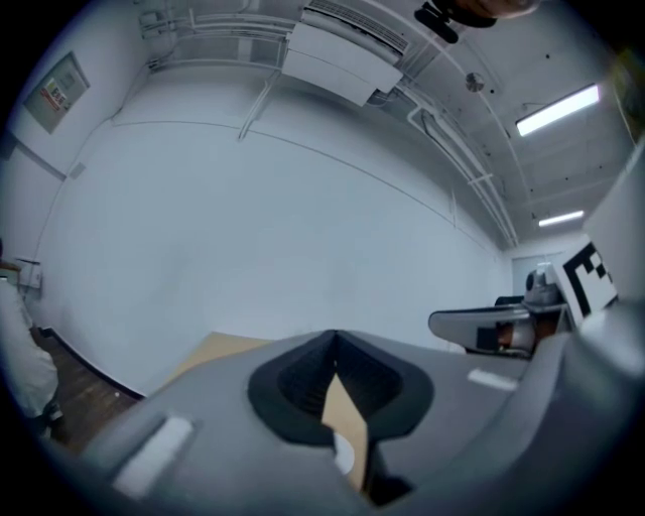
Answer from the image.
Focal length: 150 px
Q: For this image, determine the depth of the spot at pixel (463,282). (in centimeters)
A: About 159.6 cm.
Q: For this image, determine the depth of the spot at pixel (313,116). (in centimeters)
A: About 104.8 cm.
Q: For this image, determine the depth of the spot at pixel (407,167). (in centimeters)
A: About 140.3 cm.
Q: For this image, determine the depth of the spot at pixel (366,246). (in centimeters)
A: About 105.2 cm.
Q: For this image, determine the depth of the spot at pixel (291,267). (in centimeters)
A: About 84.7 cm.
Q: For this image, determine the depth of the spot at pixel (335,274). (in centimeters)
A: About 93.8 cm.
